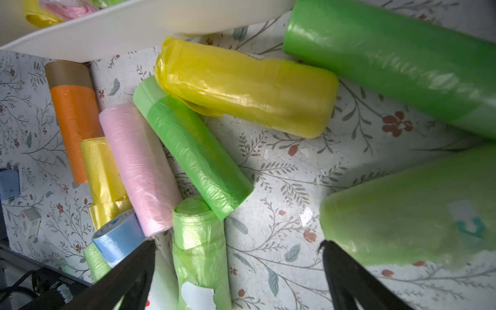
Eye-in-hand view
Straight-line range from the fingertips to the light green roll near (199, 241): 8.4 centimetres.
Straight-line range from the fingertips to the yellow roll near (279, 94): 9.7 centimetres.
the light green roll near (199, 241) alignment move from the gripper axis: Left by 4.0 centimetres, then down by 5.6 centimetres.
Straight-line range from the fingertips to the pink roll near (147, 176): 13.1 centimetres.
